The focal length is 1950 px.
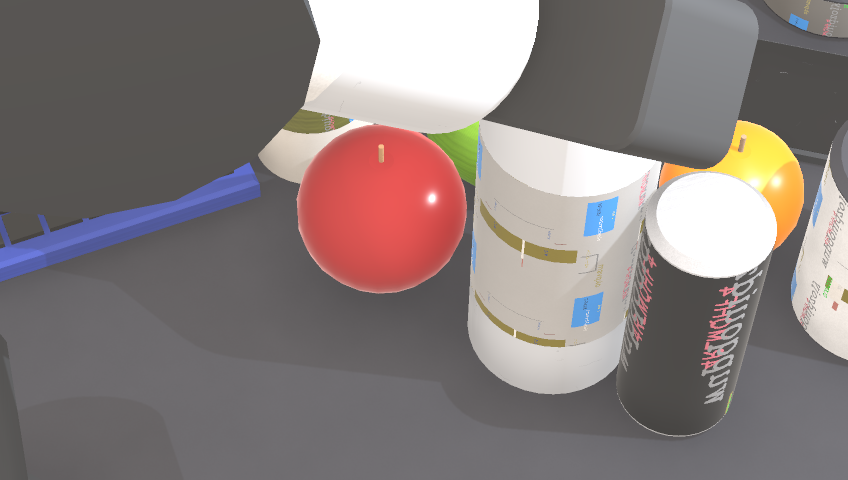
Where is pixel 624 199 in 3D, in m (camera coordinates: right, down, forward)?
(0.080, -0.016, 0.778)

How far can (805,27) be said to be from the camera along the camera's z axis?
101.3 cm

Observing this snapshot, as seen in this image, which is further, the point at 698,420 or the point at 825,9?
the point at 825,9

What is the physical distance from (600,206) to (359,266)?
0.14m

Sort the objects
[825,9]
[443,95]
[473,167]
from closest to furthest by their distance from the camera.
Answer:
[443,95] < [473,167] < [825,9]

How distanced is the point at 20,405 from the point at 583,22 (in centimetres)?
44.7

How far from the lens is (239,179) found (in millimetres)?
941

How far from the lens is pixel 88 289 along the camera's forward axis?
3.017ft

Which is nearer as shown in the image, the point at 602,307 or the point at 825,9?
the point at 602,307

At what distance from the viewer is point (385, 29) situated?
47.7 cm

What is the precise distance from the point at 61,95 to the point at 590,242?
41.6 cm

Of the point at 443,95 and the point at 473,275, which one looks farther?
the point at 473,275

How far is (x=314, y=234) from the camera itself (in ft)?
2.90

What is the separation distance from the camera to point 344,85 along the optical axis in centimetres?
48.4

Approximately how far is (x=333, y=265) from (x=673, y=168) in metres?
0.17

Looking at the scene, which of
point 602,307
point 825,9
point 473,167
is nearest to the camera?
point 602,307

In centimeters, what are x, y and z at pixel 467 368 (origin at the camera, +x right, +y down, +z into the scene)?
(2.0, 5.9, 89.7)

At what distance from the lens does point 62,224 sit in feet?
3.02

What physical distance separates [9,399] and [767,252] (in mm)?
301

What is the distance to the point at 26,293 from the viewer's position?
0.92 m

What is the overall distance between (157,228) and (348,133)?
111 mm

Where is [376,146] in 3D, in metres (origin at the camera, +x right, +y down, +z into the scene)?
(-0.021, -0.042, 0.880)

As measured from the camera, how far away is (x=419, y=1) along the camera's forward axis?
1.586ft
